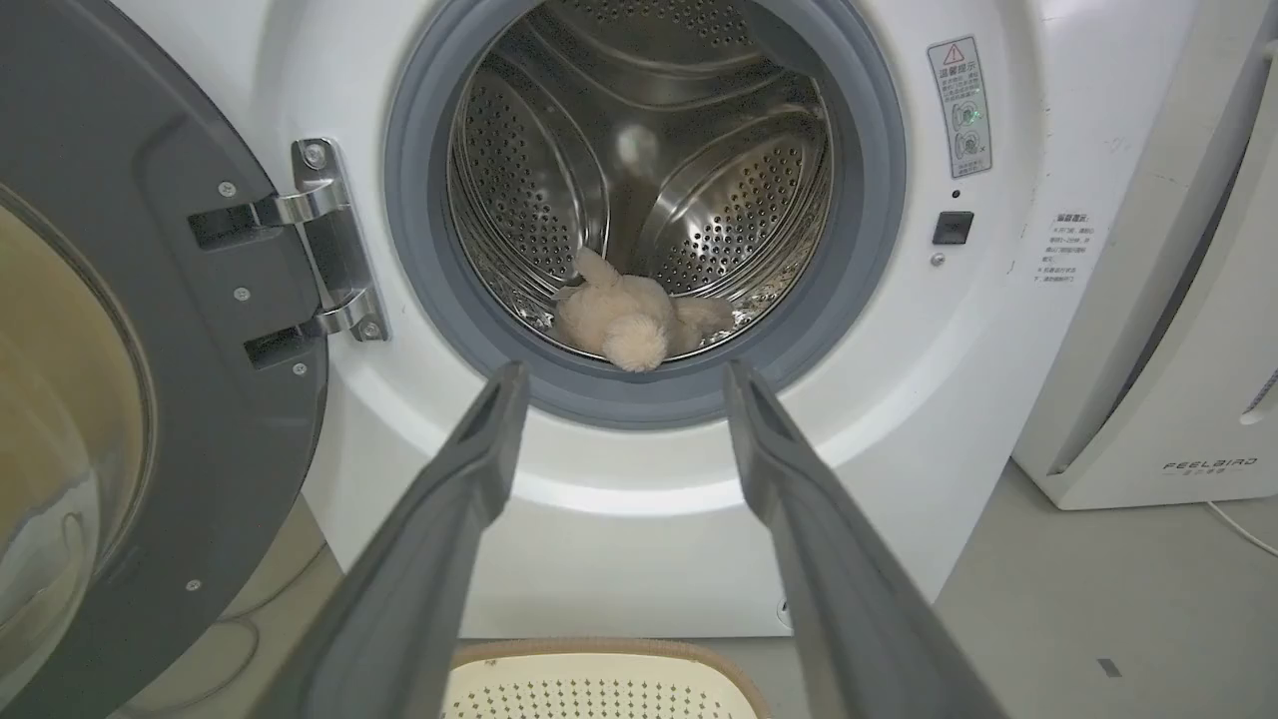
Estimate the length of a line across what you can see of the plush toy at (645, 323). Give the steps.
Real size ≈ 15.9 cm
Edges: (561, 292), (699, 344)
Size in pixels = √((699 - 561)² + (344 - 292)²) = 147 px
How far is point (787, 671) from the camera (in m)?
0.528
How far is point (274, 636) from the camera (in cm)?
57.3
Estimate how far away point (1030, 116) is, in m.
0.275
